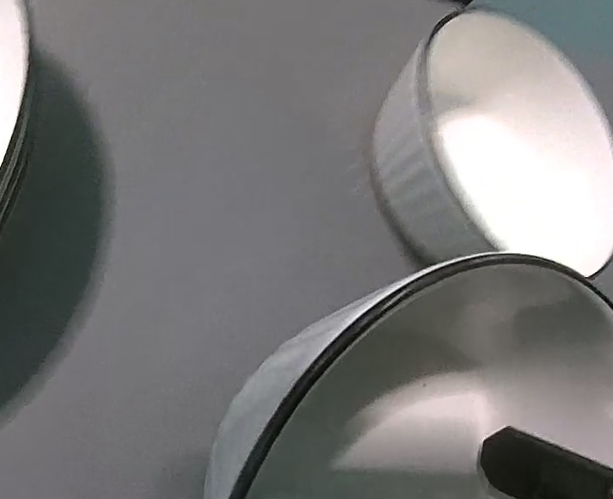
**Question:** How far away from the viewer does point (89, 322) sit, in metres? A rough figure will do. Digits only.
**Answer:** 0.14

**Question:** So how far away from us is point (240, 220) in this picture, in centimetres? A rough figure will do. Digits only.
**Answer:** 16

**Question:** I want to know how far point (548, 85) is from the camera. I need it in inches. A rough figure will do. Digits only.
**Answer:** 7

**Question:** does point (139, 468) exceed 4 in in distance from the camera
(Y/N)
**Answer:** Y

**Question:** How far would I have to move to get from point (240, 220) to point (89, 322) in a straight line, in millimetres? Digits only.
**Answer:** 54

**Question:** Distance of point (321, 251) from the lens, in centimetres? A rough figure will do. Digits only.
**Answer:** 17

